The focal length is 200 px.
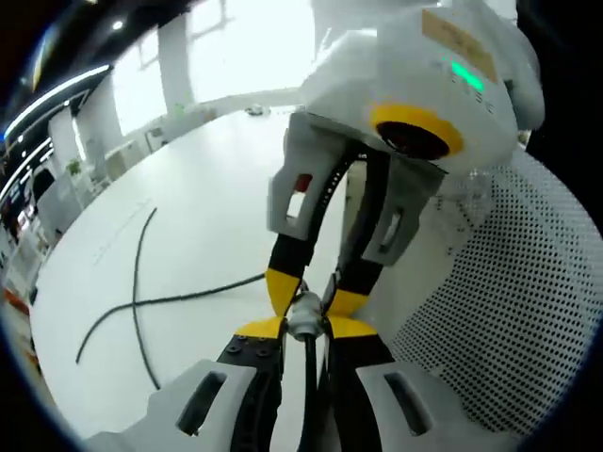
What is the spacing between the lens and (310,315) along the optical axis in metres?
0.108

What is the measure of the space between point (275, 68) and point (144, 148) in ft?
7.776

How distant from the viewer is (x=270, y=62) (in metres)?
1.716

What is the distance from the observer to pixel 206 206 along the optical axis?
415 millimetres

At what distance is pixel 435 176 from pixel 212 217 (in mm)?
394

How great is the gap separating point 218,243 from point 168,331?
17.6 cm

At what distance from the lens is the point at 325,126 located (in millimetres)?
82

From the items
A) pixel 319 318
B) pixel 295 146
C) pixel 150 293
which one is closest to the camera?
pixel 295 146

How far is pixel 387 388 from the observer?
0.144 feet

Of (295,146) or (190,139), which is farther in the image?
(190,139)

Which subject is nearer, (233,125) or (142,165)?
(142,165)

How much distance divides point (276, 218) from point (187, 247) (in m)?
0.299

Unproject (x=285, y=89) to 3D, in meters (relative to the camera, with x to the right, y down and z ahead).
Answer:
(-0.217, -1.614, 1.911)

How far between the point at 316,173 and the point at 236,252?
0.253m

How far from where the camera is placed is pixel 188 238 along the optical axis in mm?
339

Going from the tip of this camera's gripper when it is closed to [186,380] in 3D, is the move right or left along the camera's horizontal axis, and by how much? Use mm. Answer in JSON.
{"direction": "left", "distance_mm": 44}

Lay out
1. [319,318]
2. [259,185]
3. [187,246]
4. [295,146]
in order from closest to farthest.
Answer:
[295,146]
[319,318]
[187,246]
[259,185]

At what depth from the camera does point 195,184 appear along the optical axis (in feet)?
1.667

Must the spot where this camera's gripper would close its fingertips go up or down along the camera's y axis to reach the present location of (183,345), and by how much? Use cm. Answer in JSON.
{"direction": "down", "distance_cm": 9.3}

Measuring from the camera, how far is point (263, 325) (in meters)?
0.094

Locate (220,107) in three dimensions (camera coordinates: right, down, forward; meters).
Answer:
(-1.123, -1.605, 2.127)

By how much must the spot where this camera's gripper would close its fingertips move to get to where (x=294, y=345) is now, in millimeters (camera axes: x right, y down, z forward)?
(-15, 74, 83)

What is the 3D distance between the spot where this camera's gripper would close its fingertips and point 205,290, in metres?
0.205

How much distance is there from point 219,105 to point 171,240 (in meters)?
2.577

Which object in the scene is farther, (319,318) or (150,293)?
(150,293)

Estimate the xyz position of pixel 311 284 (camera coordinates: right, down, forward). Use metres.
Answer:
(0.009, 0.075, 0.259)

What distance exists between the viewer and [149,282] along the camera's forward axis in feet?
0.856
